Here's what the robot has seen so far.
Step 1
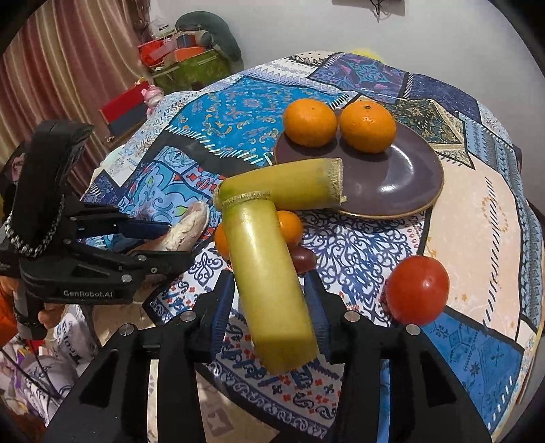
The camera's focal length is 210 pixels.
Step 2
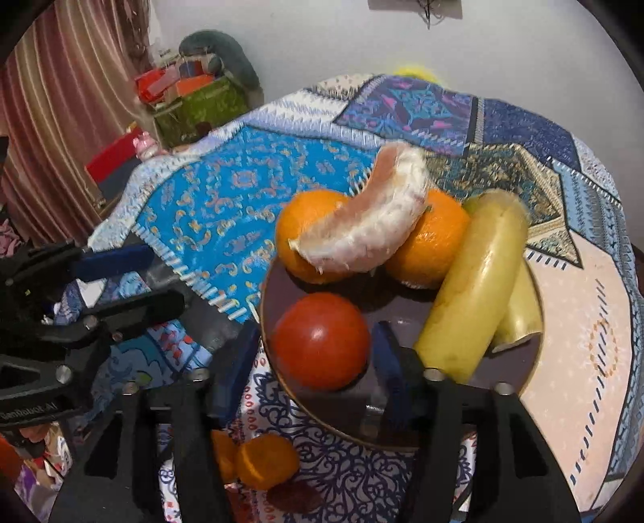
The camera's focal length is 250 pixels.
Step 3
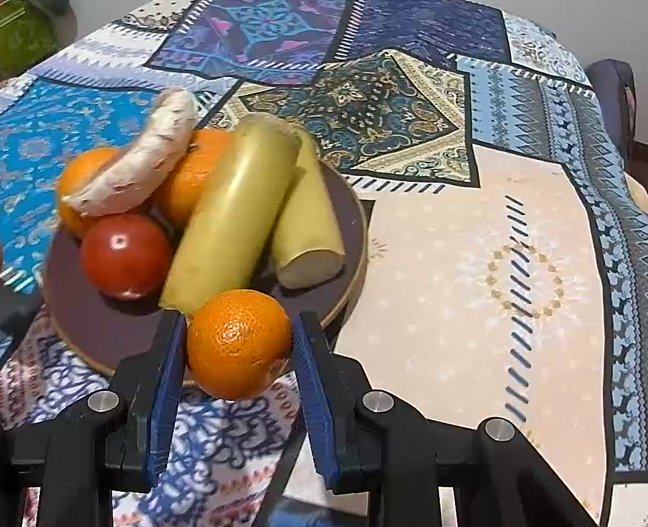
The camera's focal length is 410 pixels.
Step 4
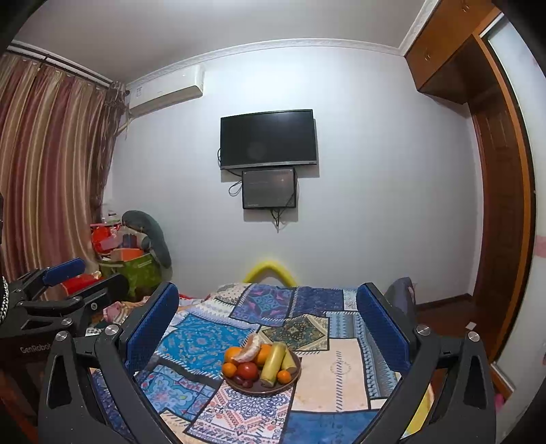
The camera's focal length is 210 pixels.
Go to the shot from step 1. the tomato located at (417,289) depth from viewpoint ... 3.9 in
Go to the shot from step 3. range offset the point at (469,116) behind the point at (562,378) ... 6.3 in
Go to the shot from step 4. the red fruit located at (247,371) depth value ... 15.6 in
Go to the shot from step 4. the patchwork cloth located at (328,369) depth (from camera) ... 16.6 in
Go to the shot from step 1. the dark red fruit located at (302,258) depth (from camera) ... 5.7 in
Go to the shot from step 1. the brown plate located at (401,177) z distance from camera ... 7.3 in
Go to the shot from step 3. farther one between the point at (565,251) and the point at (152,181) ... The point at (565,251)
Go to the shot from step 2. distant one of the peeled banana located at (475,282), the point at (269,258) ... The point at (269,258)
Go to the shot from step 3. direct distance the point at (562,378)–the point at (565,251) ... 3.5 in
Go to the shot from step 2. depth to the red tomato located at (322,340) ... 4.0 in
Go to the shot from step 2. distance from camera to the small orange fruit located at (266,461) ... 3.5 in
